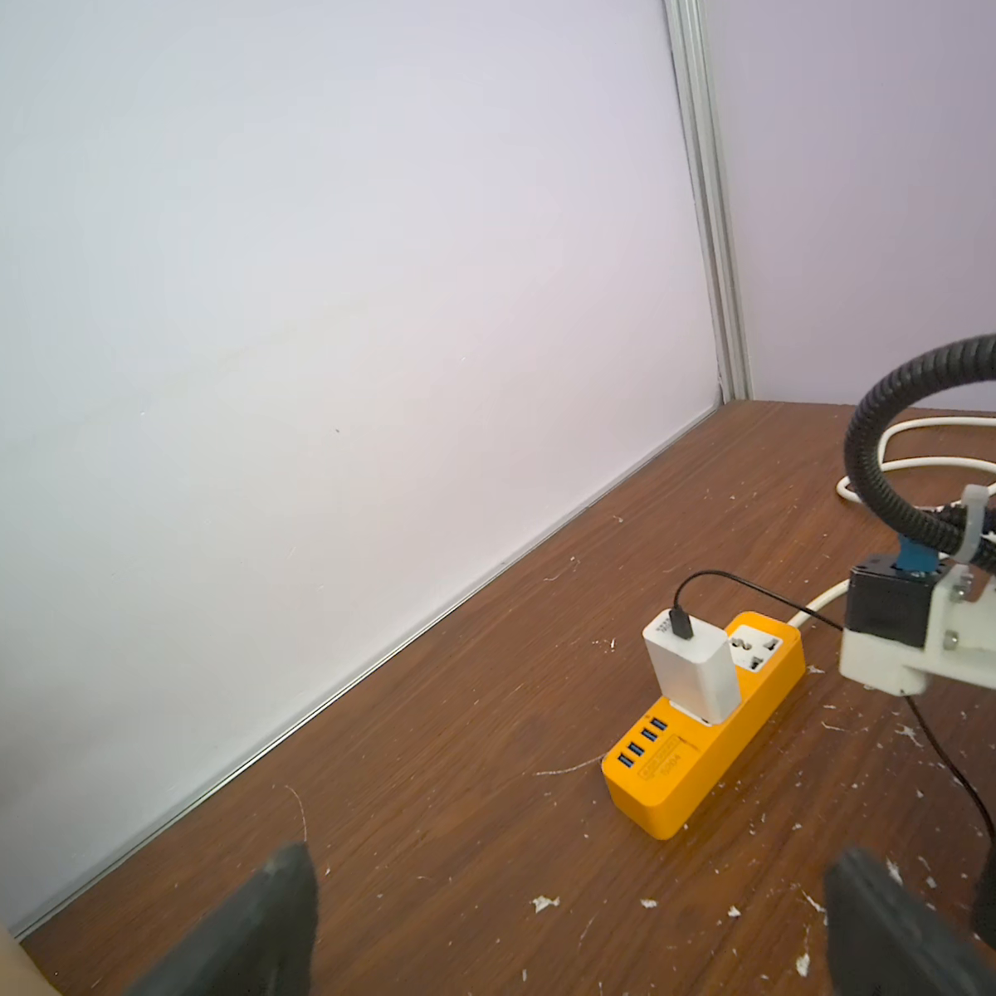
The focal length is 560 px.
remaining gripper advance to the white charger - 19.5 centimeters
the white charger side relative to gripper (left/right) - right
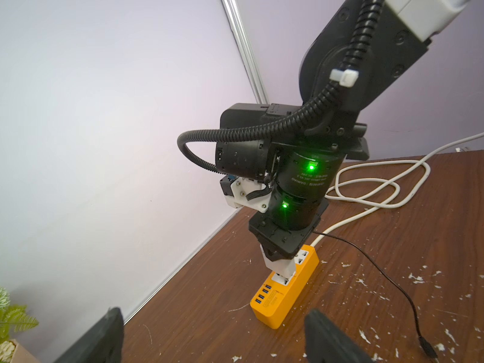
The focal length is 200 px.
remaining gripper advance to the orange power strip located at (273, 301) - 16.7 centimeters
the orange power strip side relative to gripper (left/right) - right
